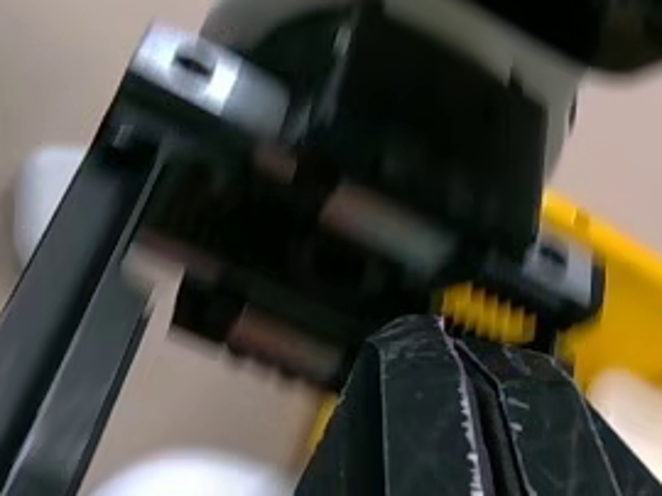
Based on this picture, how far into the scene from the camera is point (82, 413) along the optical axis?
114 mm

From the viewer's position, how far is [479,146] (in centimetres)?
13.7

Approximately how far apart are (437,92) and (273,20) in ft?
0.10

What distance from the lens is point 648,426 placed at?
1.287 feet

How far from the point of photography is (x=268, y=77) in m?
0.14

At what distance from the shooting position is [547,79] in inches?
5.57

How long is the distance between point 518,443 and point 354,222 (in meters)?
0.07

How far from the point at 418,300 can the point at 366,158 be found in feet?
0.09

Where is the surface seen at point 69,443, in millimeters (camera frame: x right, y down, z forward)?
(-30, 23, 112)

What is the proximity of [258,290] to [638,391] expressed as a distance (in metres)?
0.29

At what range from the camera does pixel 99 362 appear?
11.9 cm

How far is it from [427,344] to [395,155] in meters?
0.06

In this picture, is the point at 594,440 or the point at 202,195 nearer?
the point at 594,440

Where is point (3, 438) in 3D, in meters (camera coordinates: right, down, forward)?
(-0.036, 0.021, 0.109)

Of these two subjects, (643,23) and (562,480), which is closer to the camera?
(562,480)

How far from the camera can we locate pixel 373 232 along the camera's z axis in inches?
5.47

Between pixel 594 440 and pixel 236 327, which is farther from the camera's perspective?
pixel 236 327

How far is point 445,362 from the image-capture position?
0.254 feet

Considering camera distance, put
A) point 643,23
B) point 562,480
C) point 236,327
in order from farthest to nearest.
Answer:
point 236,327
point 643,23
point 562,480

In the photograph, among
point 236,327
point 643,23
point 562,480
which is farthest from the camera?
point 236,327

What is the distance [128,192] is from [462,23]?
52 mm

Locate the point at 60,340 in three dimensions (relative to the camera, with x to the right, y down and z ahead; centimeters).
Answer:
(-3.2, 1.1, 11.6)

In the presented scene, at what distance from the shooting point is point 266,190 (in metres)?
0.14
